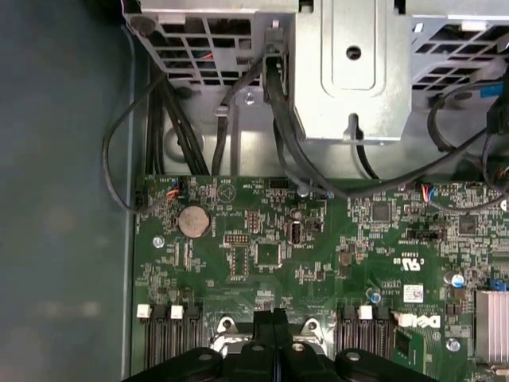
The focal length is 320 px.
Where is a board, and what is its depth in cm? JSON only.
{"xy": [313, 256], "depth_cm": 20.7}
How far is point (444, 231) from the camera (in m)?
0.20
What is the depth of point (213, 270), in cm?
20.7
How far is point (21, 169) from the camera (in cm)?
10.6
